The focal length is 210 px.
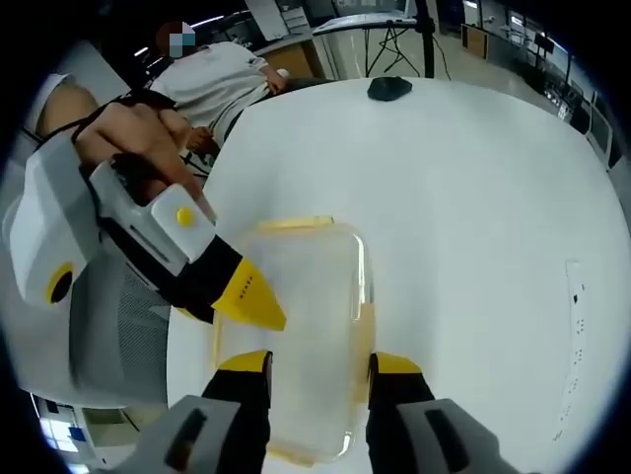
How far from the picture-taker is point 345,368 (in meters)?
0.17

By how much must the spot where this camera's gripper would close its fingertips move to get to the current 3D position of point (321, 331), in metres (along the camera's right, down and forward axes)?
(-0.006, 0.022, 0.064)

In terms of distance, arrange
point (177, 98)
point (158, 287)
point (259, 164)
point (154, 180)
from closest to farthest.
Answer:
point (154, 180) → point (158, 287) → point (259, 164) → point (177, 98)

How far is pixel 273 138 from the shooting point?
1.081ft

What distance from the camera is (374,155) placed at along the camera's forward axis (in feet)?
0.83

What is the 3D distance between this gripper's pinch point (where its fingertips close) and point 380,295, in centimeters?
7.9

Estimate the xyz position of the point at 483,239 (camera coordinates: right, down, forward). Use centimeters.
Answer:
(18.2, -1.4, 17.3)

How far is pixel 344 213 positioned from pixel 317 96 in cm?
31.9

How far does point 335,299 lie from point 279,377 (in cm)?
10.2

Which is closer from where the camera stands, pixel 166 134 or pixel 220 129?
pixel 166 134

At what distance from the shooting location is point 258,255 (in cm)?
24.4

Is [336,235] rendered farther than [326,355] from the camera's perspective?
Yes

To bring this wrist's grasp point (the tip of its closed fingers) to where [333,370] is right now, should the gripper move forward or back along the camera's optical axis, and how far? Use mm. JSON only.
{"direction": "forward", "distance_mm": 46}

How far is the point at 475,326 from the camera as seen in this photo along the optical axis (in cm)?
14.8

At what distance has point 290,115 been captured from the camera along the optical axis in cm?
35.0

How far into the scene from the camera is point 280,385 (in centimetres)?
18.1

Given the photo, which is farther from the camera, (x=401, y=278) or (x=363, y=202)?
(x=363, y=202)

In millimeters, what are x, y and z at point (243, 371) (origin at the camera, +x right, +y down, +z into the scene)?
(-31, 51, 74)

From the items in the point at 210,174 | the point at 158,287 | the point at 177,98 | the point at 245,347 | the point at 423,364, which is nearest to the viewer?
the point at 158,287

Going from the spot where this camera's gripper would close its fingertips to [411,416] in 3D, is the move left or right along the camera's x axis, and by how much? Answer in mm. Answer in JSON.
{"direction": "right", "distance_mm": 18}

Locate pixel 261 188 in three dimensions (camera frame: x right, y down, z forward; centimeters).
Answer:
(-8.0, -9.3, 28.6)

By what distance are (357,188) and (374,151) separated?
6.9 centimetres

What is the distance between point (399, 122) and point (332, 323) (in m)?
0.30

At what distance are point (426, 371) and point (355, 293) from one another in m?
0.10

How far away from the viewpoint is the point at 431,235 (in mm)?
193

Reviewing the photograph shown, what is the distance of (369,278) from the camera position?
0.643 ft

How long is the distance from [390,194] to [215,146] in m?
0.70
